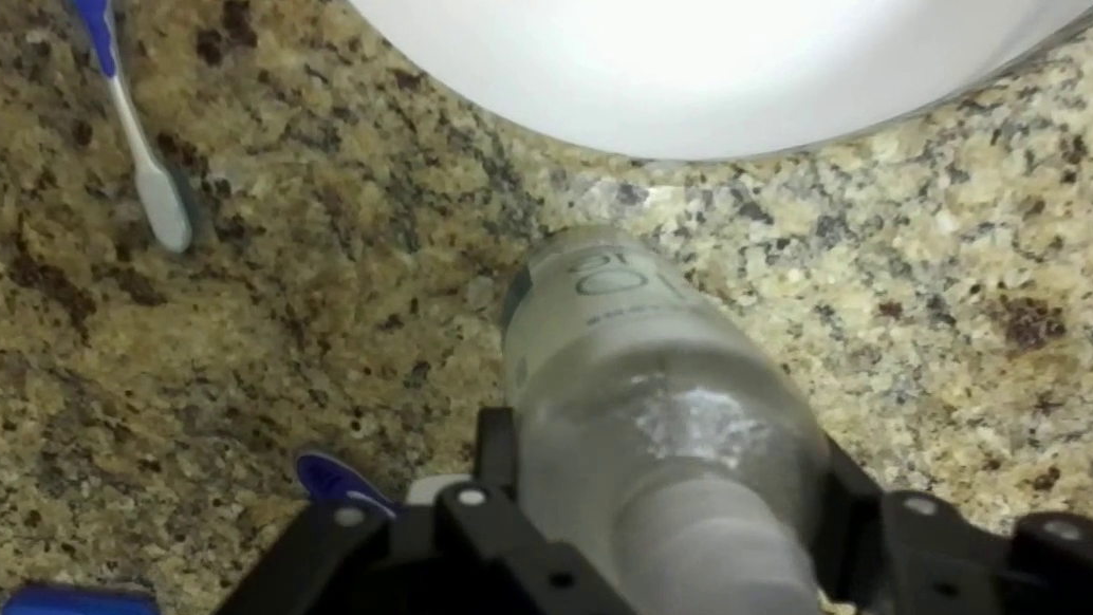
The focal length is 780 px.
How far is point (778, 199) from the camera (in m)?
0.244
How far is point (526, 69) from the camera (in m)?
0.232
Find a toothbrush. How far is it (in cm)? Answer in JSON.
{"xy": [158, 185], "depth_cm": 22.1}
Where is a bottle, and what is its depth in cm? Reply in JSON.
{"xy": [669, 435], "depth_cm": 12.5}
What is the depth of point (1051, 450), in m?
0.277
